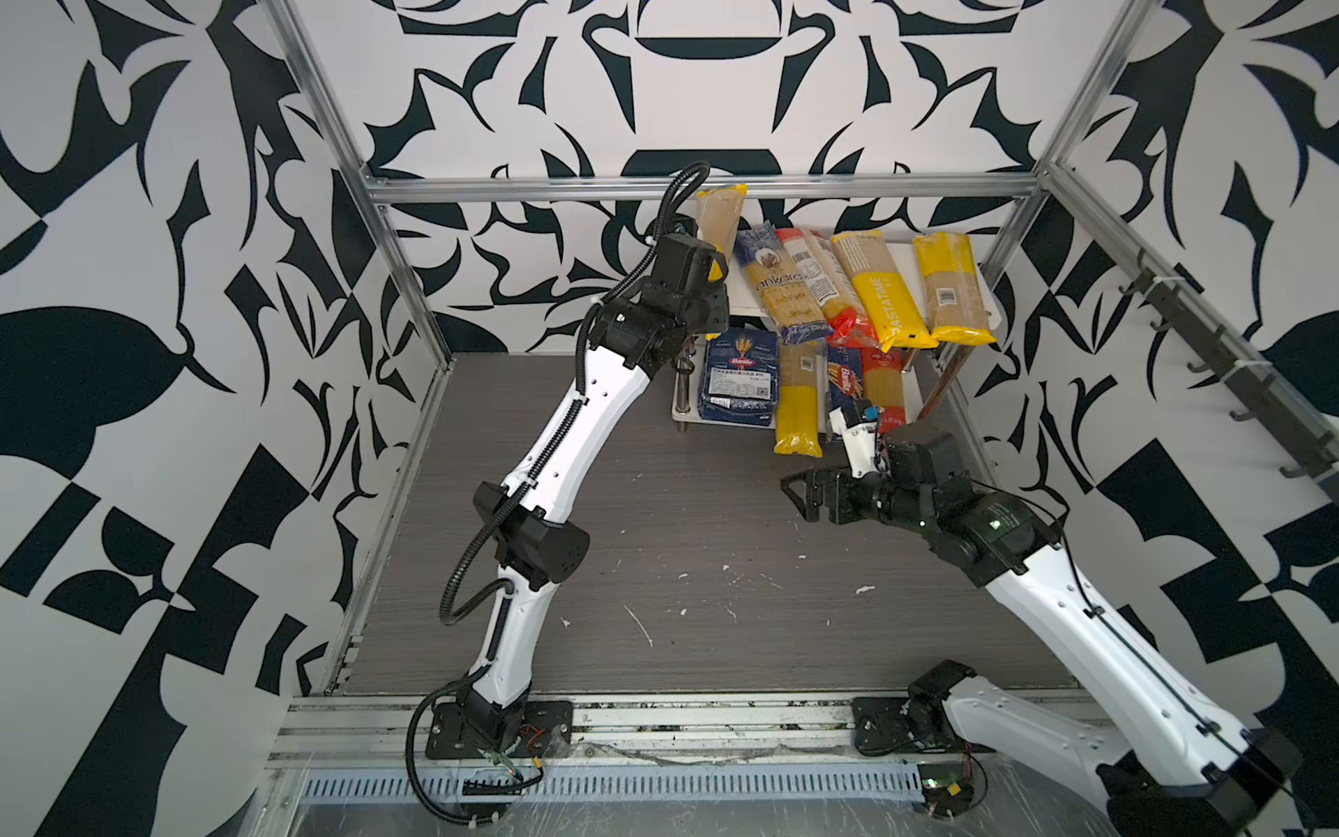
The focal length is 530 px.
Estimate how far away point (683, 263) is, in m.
0.560
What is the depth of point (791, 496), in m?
0.686
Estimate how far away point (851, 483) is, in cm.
63.5
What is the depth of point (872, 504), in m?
0.608
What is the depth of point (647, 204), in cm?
103.7
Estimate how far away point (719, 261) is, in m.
0.587
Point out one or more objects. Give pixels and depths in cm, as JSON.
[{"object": "blue Barilla pasta box", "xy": [739, 381], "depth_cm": 101.7}, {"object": "yellow spaghetti bag short", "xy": [955, 310], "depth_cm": 77.1}]
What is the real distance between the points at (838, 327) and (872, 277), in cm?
12.9
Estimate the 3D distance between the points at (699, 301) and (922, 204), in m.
0.612
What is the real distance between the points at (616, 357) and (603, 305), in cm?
7.4
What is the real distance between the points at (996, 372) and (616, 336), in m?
0.923
